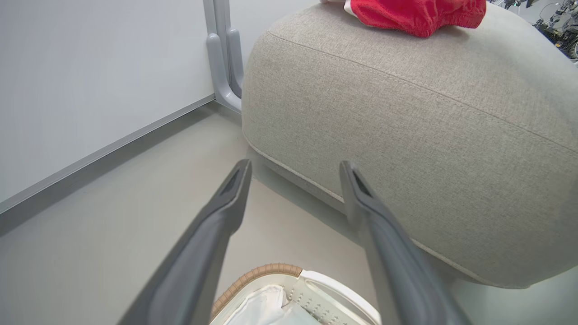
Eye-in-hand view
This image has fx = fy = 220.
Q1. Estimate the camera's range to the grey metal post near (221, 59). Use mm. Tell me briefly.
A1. Somewhere near 618 mm.

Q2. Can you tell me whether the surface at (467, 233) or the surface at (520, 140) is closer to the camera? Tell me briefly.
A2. The nearer one is the surface at (520, 140).

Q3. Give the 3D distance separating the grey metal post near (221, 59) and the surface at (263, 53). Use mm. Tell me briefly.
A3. 324 mm

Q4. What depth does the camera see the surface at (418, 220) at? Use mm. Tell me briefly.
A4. The camera is 332 mm from the surface at (418, 220).

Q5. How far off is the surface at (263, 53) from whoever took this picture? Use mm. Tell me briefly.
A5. Close to 361 mm.

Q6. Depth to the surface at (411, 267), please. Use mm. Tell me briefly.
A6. Looks like 64 mm.

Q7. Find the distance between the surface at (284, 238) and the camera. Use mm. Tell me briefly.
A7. It's roughly 484 mm from the lens.

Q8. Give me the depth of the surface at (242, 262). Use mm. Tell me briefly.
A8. Close to 438 mm.

